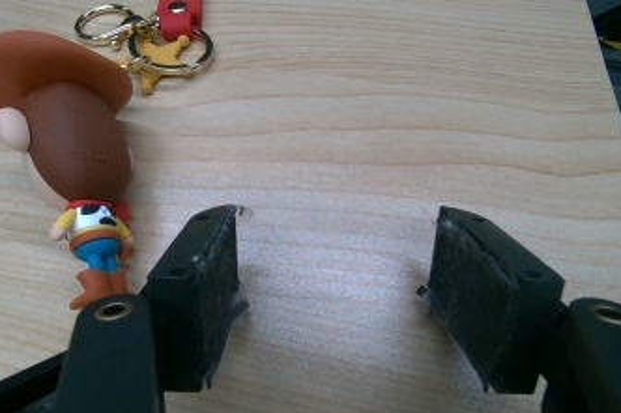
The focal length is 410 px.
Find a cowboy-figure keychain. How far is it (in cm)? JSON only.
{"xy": [173, 25], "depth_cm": 15.4}
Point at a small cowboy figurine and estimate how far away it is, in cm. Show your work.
Position in the image: (47, 88)
Endpoints: (23, 32), (129, 255)
Size in pixels = √((129 - 23)² + (255 - 32)²) = 247 px
Physical size ≈ 5.9 cm
Depth = focal length × physical size / size in pixels = 410 × 5.9 / 247 = 9.8 cm
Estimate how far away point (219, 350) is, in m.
0.078
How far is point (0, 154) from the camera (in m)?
0.131
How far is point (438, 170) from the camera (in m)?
0.129
